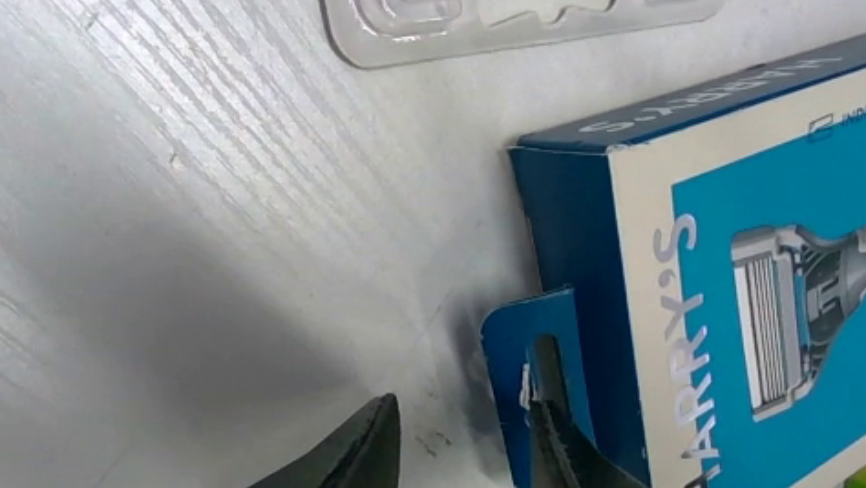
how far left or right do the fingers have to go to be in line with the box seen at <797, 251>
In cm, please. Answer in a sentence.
The lateral move that lines the hand up with the box seen at <797, 251> is 7.6 centimeters right.
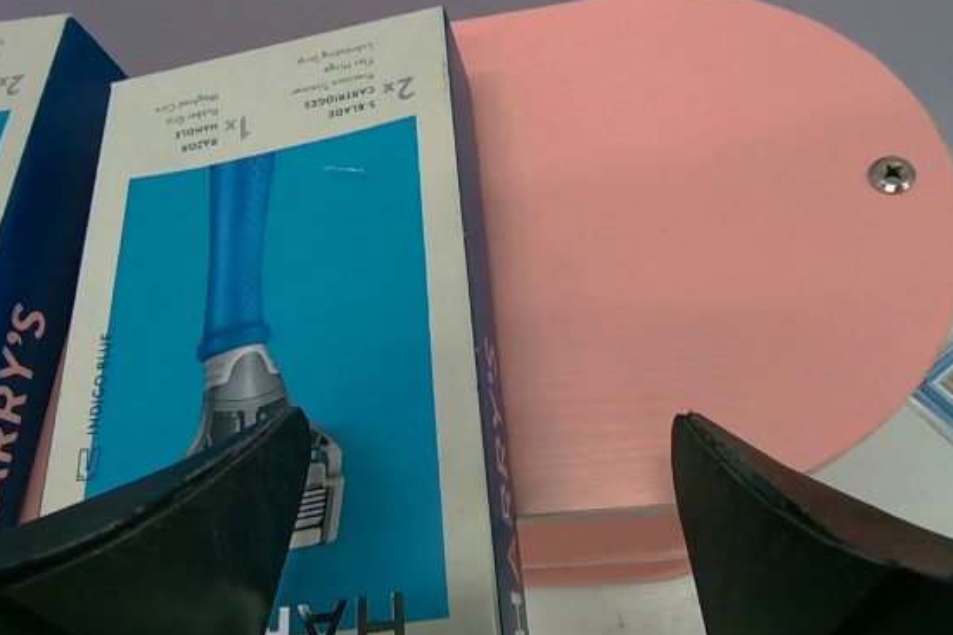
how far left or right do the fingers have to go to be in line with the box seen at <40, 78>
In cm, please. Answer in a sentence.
The lateral move that lines the hand up with the box seen at <40, 78> is 15.7 centimeters left.
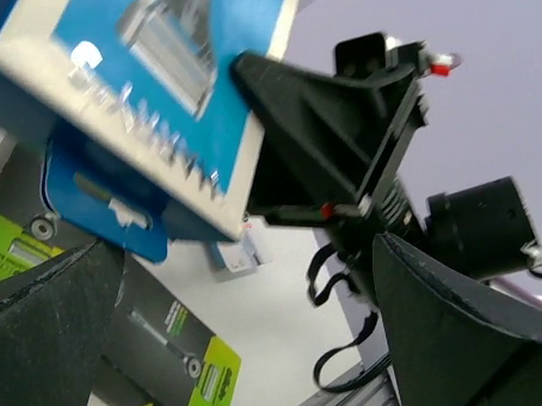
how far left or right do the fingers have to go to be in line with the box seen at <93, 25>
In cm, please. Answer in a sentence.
The lateral move that lines the hand up with the box seen at <93, 25> is 3.9 centimeters left.
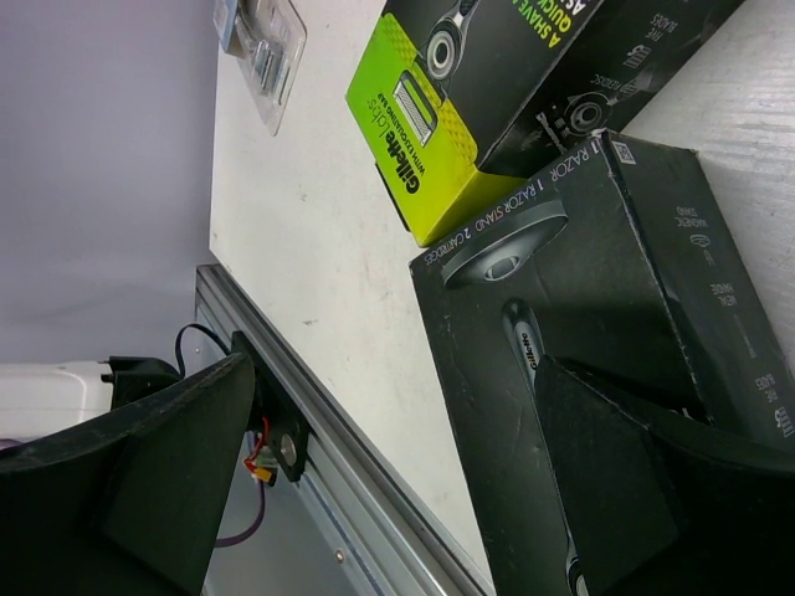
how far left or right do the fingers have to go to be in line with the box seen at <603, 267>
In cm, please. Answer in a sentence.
The lateral move that lines the hand up with the box seen at <603, 267> is 5.9 centimeters right.
